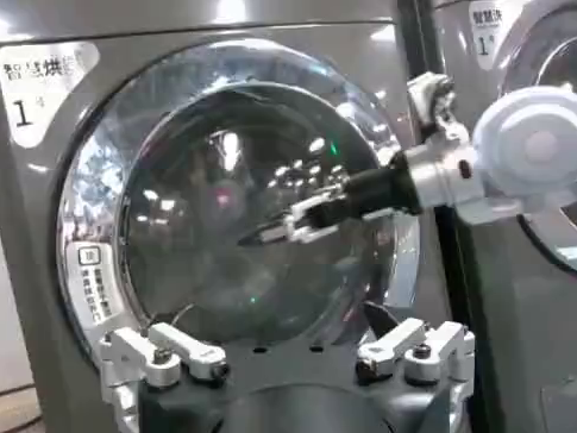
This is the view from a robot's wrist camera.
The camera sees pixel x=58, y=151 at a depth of 47.3 centimetres.
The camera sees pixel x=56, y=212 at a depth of 47.4 centimetres.
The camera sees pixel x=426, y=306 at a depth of 70.8 centimetres.
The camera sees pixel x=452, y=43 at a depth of 70.7 centimetres.
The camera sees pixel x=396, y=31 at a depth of 68.3 centimetres.
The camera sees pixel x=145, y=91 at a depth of 50.2 centimetres.
